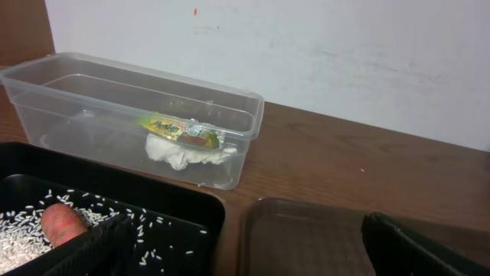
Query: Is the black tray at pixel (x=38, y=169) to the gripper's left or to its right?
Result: left
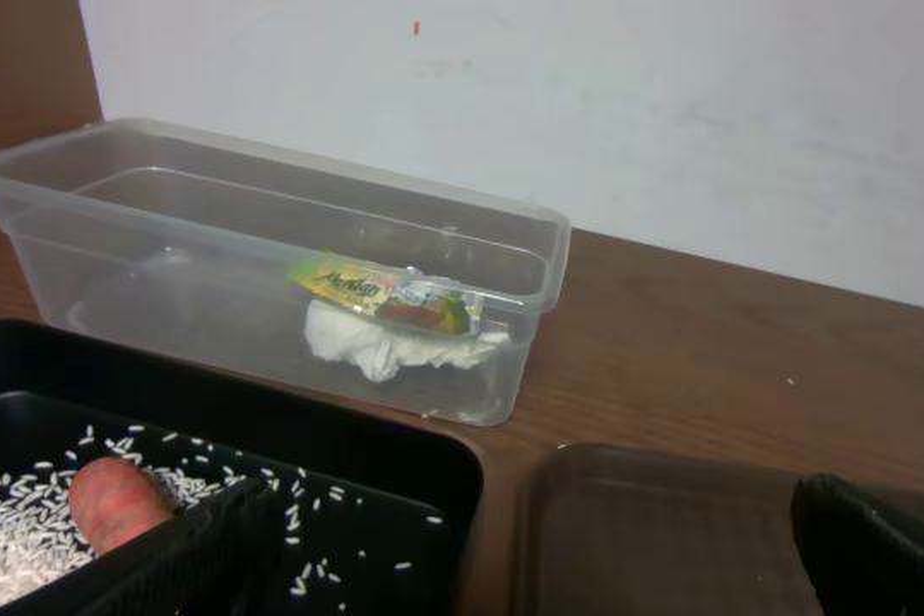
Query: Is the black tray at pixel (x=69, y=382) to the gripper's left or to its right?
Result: left
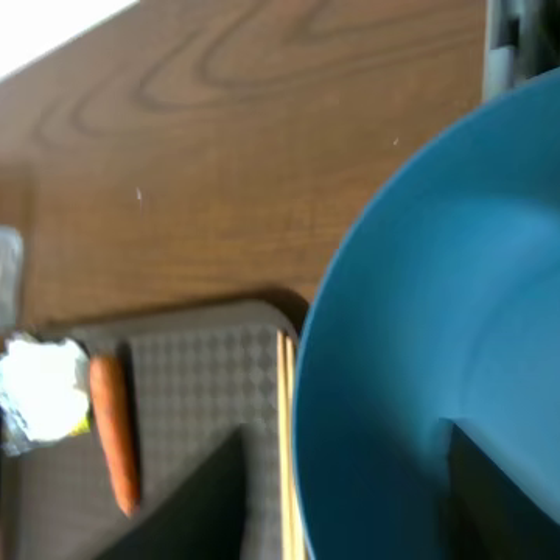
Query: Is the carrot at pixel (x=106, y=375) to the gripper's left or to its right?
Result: left
